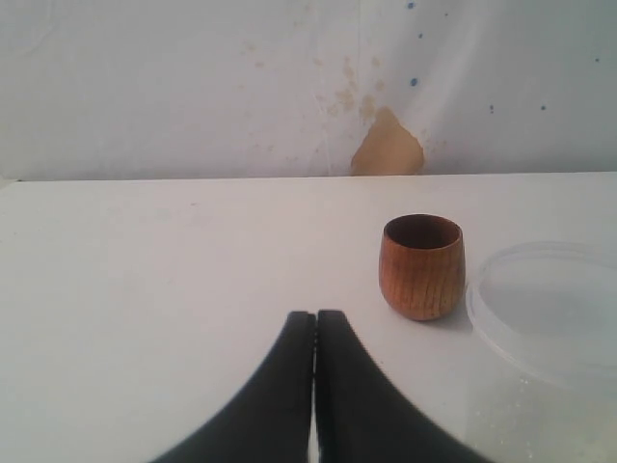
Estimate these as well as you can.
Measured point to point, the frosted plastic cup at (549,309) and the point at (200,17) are 51.5 cm apart.
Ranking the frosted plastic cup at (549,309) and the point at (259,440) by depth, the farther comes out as the frosted plastic cup at (549,309).
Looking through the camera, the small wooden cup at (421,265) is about 38.1 cm away.
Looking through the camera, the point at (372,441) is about 6.5 cm away.
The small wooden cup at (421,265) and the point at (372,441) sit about 32.7 cm from each other.
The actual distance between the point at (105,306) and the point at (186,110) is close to 32.7 cm.
